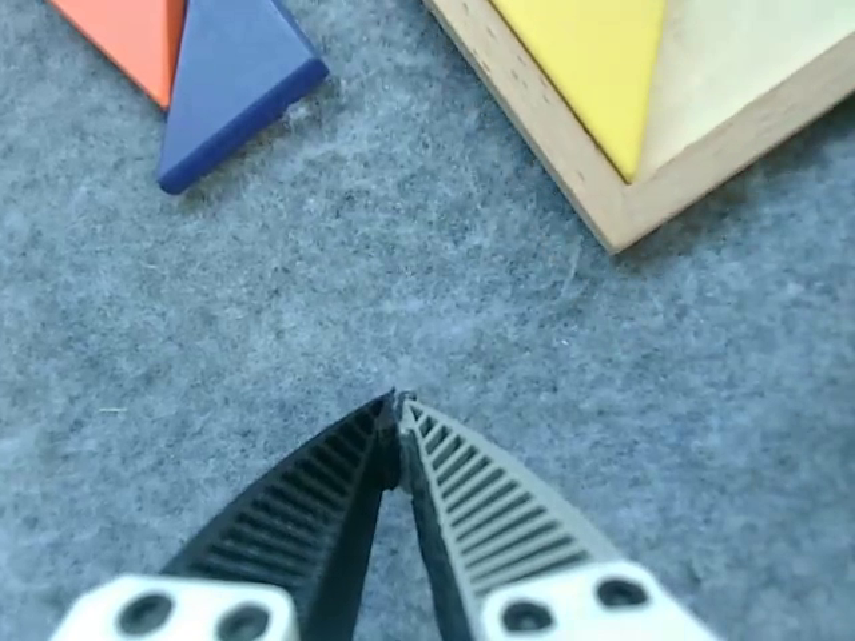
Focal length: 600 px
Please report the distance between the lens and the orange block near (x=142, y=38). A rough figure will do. 0.14 m
